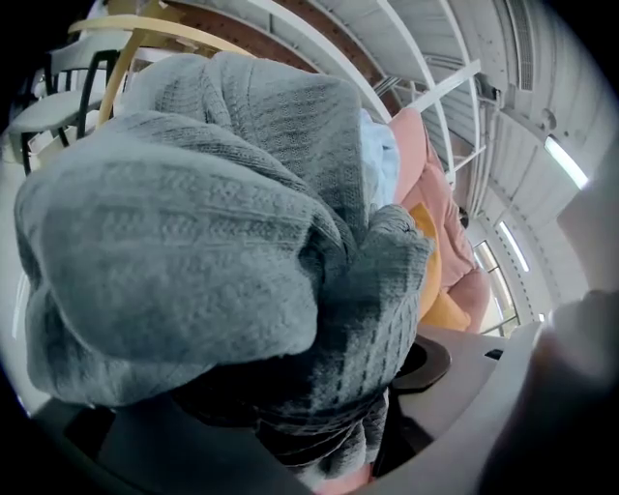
depth from camera for the point at <384, 180>
approximately 0.143 meters

Which is nearer in depth, the point at <441, 277> or the point at <432, 259>?
the point at <432, 259>

What's the depth of the point at <434, 176> in this frame?
approximately 0.255 meters

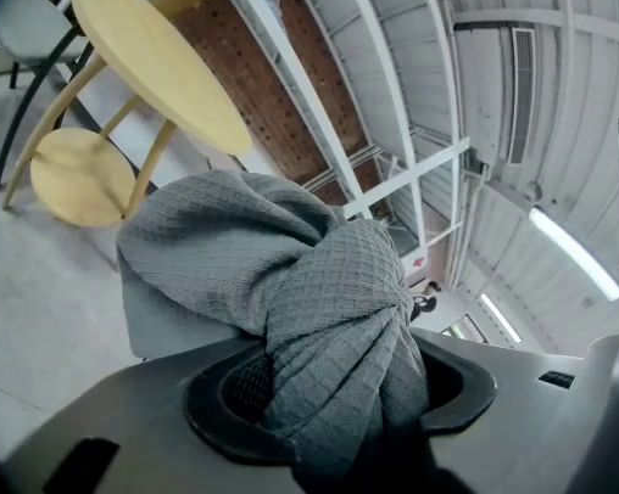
depth from camera for the point at <491, 189>
approximately 1.555 meters

Which is nearer in depth, the point at <468, 88> or the point at <477, 276>?
the point at <468, 88>

What's the depth of the point at <458, 113> in this frame?
approximately 1.259 meters

